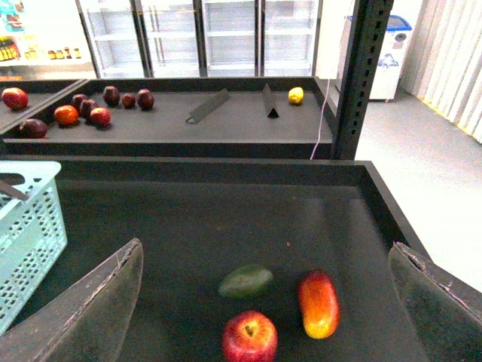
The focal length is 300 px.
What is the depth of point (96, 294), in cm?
7.3
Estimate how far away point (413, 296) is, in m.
0.087
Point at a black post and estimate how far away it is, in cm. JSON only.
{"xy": [353, 75], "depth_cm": 70.2}
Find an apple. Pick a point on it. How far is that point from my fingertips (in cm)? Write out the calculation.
Where the fingertips would meet: at (264, 251), depth ≈ 10.0 cm
Apple: at (248, 336), depth ≈ 41.3 cm
Ahead = object depth − fingertip depth = 41.3 − 10.0 = 31.3 cm
Right of the fingertips ≈ 0.3 cm
Down from the fingertips ≈ 18.8 cm
Distance = √(ahead² + right² + down²) = √(31.3² + 0.3² + 18.8²) = 36.5 cm
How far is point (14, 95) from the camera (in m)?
1.374
